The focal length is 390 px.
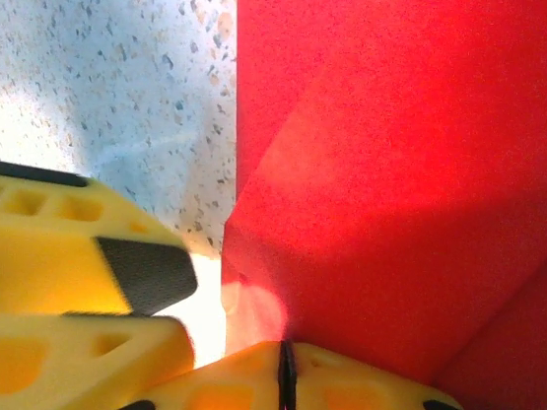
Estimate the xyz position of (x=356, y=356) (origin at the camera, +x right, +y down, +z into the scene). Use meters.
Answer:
(0.016, 0.030, 0.074)

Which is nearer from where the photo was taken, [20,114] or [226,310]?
[226,310]

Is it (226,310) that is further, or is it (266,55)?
(226,310)

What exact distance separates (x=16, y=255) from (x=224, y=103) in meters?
0.058

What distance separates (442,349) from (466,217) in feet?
0.076

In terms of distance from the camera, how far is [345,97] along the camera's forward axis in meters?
0.062

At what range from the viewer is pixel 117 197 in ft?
0.334

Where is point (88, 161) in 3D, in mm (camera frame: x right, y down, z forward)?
(-70, -17, 148)

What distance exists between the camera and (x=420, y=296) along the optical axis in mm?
60

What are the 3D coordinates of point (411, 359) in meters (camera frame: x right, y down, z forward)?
(0.024, 0.027, 0.065)

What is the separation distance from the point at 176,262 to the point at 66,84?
0.091 meters

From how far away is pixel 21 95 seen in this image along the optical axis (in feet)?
0.601

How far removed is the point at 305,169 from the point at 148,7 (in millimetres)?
59

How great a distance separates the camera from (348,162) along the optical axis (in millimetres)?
64

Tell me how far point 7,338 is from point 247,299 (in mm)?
49

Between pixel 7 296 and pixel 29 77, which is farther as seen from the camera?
pixel 29 77

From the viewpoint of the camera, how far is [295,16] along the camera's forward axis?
0.213 feet

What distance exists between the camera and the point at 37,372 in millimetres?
65

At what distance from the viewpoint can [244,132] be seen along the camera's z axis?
0.081 m

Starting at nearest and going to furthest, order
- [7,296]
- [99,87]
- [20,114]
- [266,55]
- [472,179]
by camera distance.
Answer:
[472,179] < [266,55] < [7,296] < [99,87] < [20,114]

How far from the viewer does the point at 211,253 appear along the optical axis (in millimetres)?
106

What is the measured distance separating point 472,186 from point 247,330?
68 millimetres

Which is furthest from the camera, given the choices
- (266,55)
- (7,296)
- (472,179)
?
(7,296)
